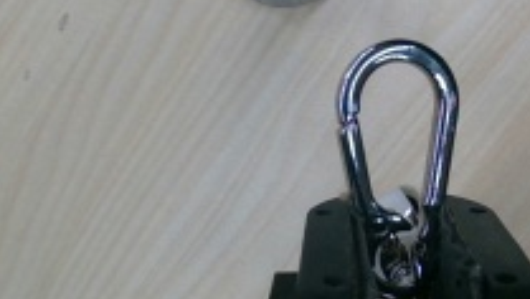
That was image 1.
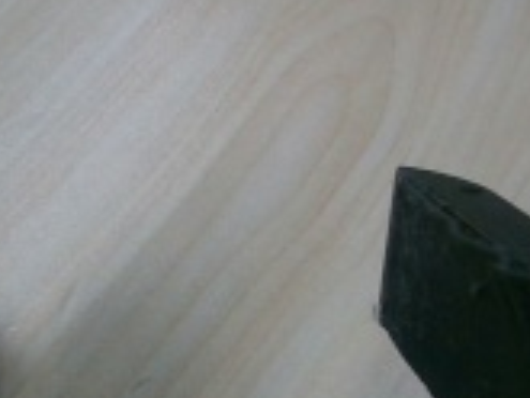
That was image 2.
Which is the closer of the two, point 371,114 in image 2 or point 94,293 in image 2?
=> Point 94,293 in image 2
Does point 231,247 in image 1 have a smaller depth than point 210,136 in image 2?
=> Nope
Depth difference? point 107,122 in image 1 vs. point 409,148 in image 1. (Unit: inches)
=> 1.9 in
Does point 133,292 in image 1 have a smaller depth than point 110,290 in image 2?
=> Nope
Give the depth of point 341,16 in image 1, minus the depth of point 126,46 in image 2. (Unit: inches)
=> 3.5 in
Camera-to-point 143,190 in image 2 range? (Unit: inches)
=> 6.0 in
